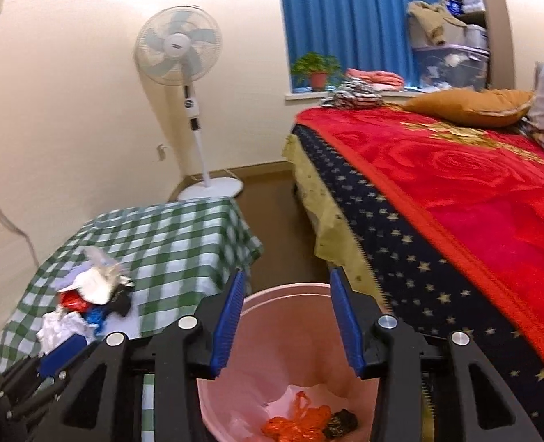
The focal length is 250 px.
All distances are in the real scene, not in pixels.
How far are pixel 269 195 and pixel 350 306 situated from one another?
1338mm

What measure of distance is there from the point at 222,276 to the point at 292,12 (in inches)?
85.93

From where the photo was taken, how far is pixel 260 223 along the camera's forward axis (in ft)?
3.88

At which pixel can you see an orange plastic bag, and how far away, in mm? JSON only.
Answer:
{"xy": [299, 429], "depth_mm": 326}

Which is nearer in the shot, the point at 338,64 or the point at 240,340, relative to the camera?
the point at 240,340

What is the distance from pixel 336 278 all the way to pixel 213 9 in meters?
1.66

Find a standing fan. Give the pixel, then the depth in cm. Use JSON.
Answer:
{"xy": [189, 80], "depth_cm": 113.4}

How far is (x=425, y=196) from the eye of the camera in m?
0.25

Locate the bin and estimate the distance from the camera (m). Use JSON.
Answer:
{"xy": [287, 380], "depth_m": 0.439}

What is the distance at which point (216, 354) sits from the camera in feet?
0.23

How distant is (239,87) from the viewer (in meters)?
1.36

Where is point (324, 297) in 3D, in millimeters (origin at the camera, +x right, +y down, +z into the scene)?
(73, 107, 336)

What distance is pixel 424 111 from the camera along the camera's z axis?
700mm

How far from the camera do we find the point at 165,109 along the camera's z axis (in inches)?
52.99

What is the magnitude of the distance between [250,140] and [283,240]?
0.79m

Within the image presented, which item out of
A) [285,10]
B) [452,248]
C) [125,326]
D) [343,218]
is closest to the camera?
[452,248]

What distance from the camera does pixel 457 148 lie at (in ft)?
1.15

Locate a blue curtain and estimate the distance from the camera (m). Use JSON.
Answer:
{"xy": [349, 6], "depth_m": 1.542}

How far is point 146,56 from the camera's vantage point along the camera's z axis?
93.4 cm

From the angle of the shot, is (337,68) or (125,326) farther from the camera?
(337,68)

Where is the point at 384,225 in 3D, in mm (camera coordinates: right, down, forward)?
(134, 6, 280)
